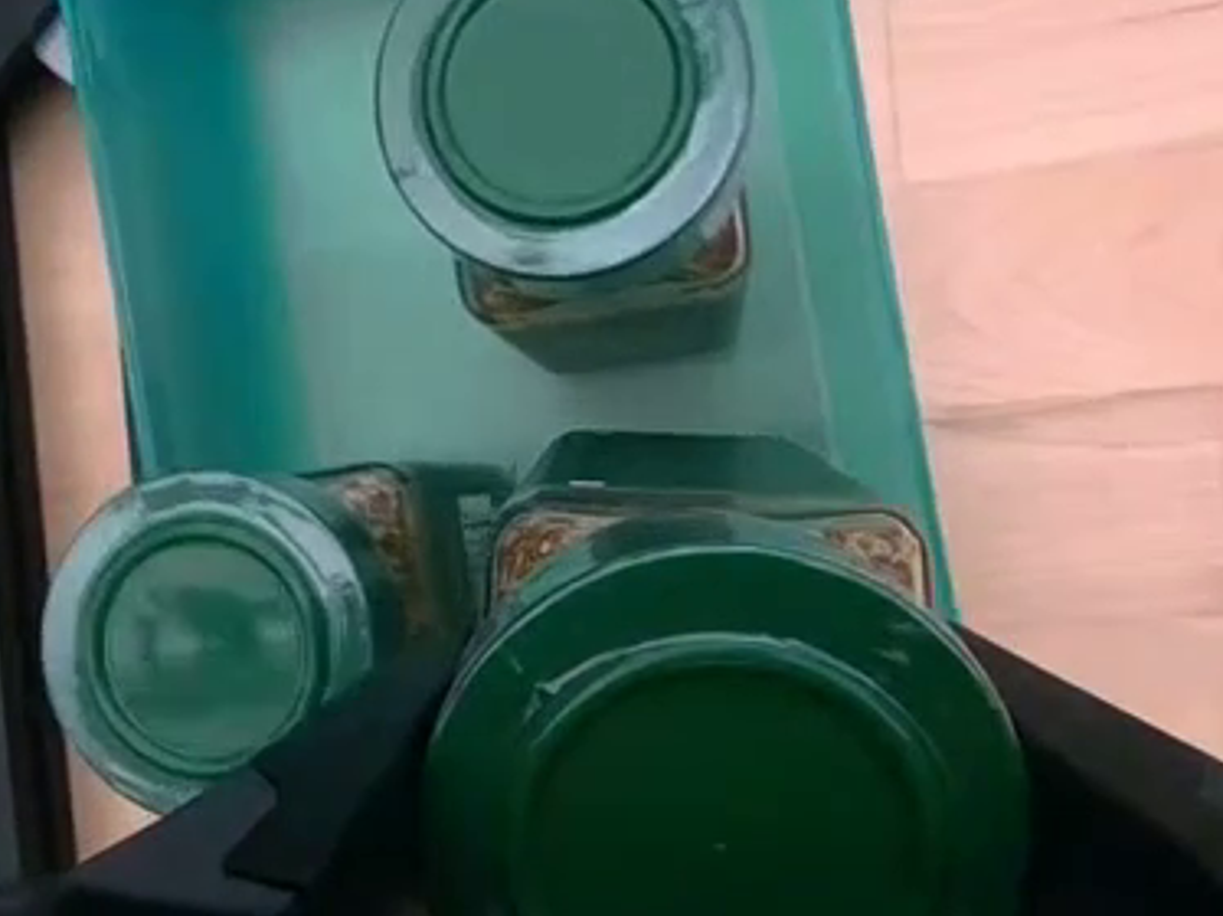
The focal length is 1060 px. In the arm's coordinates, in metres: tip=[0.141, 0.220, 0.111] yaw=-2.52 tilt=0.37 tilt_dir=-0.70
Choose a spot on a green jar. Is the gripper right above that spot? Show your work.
Green jar: at (727, 803)
Spot straight below the gripper: (675, 685)
Offset right in the image ≈ 0.004 m
Offset up in the image ≈ -0.003 m
Image right, in the arm's axes = (cos(yaw), sin(yaw)) = (cos(-2.52), sin(-2.52)) = (-0.813, -0.582)
Image up, in the arm's axes = (-sin(yaw), cos(yaw)) = (0.582, -0.813)
Move = offset right × image right + offset up × image up = 0.004 × (-0.813, -0.582) + (-0.003) × (0.582, -0.813) = (-0.005, 0.000) m
New position = tip + move = (0.141, 0.220) + (-0.005, 0.000) = (0.136, 0.220) m
Distance to move = √((-0.005)² + 0.000²) = 0.005 m
Lined up (within 0.02 m)? 0.005 < 0.02, so yes
